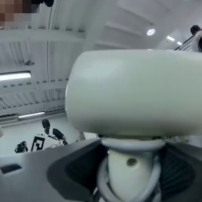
Say which is more distant from the camera: the cream hair dryer at (148, 92) or the spot at pixel (99, 26). the spot at pixel (99, 26)
Say which is more distant from the camera: the spot at pixel (72, 54) or the spot at pixel (116, 161). the spot at pixel (72, 54)
Say which is more distant from the camera: the spot at pixel (153, 95) or the spot at pixel (127, 3). the spot at pixel (127, 3)
Say which is more distant from the camera: the spot at pixel (51, 74) or the spot at pixel (78, 74). the spot at pixel (51, 74)
I need the actual distance from the cream hair dryer at (148, 92) to the spot at pixel (99, 26), not the on-screen one. No need to be exact. ~194 cm
Give me the direct distance from the spot at pixel (127, 3) to the spot at pixel (51, 74). No need to be exact. ~478 cm
